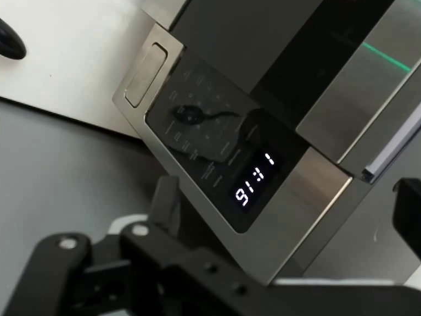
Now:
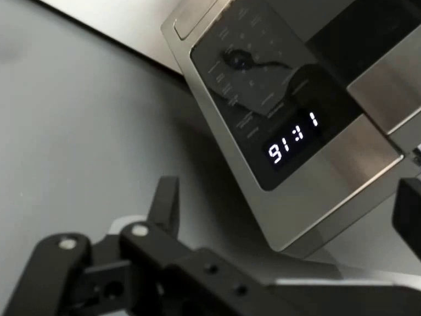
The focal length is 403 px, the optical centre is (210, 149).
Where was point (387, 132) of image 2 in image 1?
[337, 159]
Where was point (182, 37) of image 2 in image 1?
[134, 104]
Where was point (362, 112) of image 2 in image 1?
[309, 145]
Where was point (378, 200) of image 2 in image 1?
[340, 222]
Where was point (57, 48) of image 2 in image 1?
[14, 135]
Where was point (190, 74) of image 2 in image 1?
[147, 137]
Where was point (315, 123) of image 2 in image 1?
[271, 163]
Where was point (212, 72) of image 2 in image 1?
[169, 132]
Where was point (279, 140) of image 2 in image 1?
[243, 184]
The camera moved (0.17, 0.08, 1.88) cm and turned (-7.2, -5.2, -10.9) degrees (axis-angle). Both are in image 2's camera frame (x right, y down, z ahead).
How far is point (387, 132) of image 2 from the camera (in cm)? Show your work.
Same point in image 1: (337, 159)
Lens distortion: small
Without the rotation = (337, 159) rotated by (7.2, 5.2, 10.9) degrees = (379, 136)
Parallax in x = 379 - 387 = -8 px, too small to triangulate
Estimated depth ≈ 21.1 cm
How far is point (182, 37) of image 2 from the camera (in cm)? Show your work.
Same point in image 1: (134, 104)
Lens distortion: small
Without the rotation = (134, 104) rotated by (7.2, 5.2, 10.9) degrees = (185, 42)
Parallax in y = 42 - 37 = 5 px, too small to triangulate
Estimated depth ≈ 38.8 cm
